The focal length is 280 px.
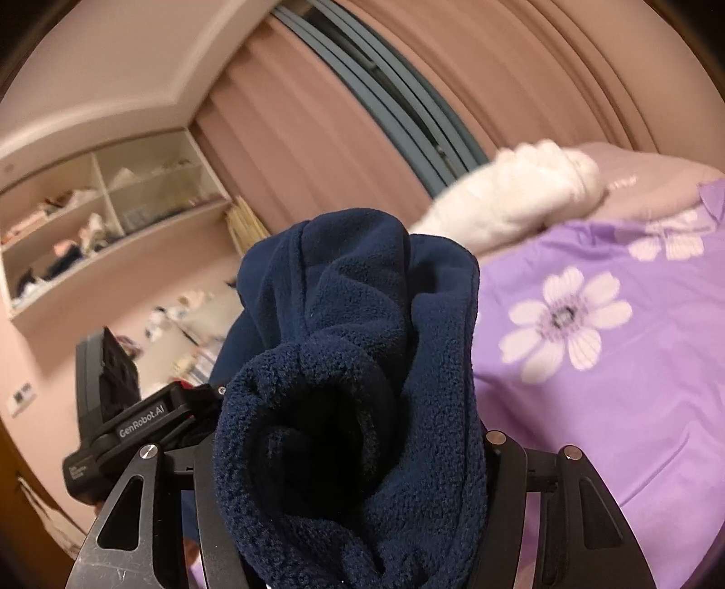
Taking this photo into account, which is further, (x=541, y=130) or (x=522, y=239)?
(x=541, y=130)

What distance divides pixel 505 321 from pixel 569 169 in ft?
1.226

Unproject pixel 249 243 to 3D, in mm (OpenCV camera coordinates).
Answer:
(-724, -435, 1669)

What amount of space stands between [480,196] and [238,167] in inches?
65.35

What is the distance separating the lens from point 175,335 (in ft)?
3.823

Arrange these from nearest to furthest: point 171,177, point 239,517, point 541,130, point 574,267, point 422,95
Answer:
point 239,517
point 574,267
point 541,130
point 422,95
point 171,177

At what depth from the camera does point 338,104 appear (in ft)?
3.855

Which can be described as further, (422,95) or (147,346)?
(147,346)

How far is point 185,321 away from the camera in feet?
4.035

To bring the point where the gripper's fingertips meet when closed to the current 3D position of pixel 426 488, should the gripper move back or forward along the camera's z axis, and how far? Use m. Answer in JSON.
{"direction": "back", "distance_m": 0.070}

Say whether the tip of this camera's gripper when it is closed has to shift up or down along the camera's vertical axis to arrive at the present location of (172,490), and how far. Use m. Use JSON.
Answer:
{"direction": "down", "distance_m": 0.019}

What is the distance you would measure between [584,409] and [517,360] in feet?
0.513

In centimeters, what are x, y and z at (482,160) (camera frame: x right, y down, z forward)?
(56.2, -70.0, 107.3)

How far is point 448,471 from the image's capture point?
0.061 m

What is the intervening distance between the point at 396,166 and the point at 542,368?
1247 mm

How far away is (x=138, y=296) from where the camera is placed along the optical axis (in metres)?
1.198

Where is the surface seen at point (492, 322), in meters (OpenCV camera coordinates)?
(0.245, 0.023, 0.485)

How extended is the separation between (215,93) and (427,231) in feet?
6.061

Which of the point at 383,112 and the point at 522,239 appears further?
the point at 383,112

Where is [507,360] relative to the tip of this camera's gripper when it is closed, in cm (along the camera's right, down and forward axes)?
(21.6, 3.8, 24.3)

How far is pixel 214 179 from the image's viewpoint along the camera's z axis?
1550 millimetres

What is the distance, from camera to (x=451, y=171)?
1.167 meters

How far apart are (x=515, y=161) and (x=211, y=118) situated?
1959 mm

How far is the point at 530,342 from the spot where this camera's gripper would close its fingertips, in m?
0.352

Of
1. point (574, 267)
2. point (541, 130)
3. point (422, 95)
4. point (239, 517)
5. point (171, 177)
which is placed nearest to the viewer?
point (239, 517)

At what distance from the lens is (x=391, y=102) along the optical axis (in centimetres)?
107.9

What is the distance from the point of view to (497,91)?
33.88 inches
